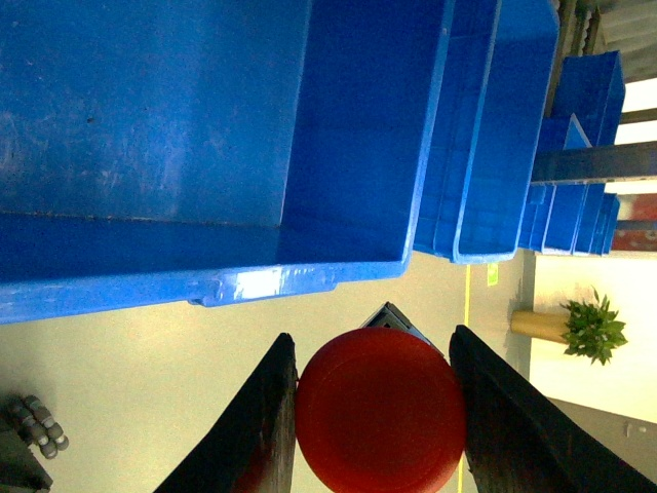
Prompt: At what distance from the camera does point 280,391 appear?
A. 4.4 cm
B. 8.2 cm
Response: B. 8.2 cm

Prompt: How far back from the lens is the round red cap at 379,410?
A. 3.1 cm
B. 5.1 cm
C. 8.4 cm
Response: C. 8.4 cm

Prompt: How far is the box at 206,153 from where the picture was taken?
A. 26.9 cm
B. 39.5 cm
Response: B. 39.5 cm

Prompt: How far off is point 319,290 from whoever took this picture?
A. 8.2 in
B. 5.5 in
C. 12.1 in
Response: C. 12.1 in

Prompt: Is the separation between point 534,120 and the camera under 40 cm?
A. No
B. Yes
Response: A. No

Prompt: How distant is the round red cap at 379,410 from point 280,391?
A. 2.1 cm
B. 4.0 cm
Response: A. 2.1 cm

